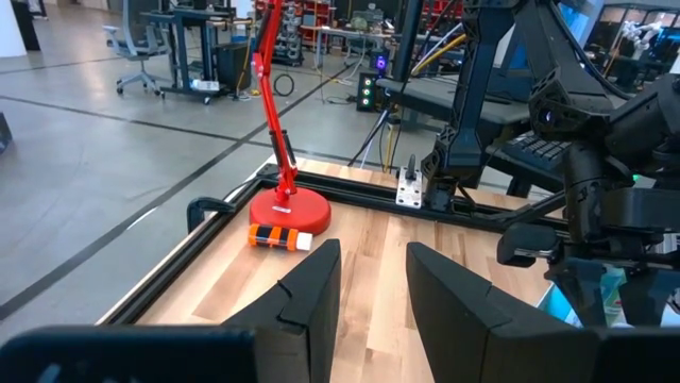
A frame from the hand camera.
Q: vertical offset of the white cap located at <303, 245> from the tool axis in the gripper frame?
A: Move the gripper 20.3 centimeters down.
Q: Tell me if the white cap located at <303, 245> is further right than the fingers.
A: No.
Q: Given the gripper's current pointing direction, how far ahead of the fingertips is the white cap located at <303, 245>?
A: I'd say 38.3 centimeters.
